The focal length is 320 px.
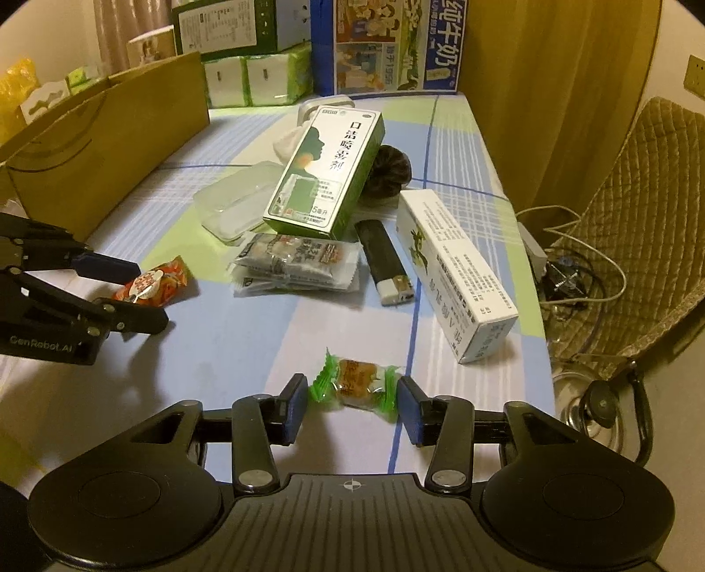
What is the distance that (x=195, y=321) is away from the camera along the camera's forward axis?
0.653 ft

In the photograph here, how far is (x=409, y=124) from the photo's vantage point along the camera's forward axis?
1.366 feet

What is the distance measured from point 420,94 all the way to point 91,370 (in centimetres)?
64.8

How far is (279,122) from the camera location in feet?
1.383

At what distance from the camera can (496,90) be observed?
559mm

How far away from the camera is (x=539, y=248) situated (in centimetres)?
61.4

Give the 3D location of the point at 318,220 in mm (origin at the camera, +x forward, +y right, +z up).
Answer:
(221, -23, 57)

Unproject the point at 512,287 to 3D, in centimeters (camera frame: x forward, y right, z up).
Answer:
(22.5, 11.9, 1.3)

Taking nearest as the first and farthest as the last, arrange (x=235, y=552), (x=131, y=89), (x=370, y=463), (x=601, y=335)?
(x=235, y=552)
(x=370, y=463)
(x=131, y=89)
(x=601, y=335)

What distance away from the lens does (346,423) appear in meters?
0.160

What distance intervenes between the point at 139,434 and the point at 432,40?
0.664 meters

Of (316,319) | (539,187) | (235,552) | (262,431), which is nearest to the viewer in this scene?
(235,552)

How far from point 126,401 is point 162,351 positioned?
41mm

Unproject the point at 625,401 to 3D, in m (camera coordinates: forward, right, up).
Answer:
(0.319, 0.373, -0.132)

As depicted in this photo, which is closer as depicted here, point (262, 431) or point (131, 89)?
point (262, 431)

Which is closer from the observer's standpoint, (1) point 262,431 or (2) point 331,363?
(1) point 262,431

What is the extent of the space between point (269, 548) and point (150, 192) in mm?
383

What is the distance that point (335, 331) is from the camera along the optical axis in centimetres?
19.7

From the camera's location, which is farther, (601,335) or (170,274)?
(601,335)

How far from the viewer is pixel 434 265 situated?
0.647 ft

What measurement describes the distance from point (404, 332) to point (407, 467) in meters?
0.081

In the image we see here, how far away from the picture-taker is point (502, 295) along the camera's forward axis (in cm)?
16.6

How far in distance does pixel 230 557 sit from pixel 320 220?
20.8cm
